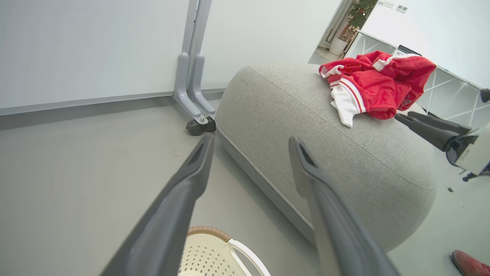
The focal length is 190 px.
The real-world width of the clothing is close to 211 millimeters.
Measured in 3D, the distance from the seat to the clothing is 185 millimeters.
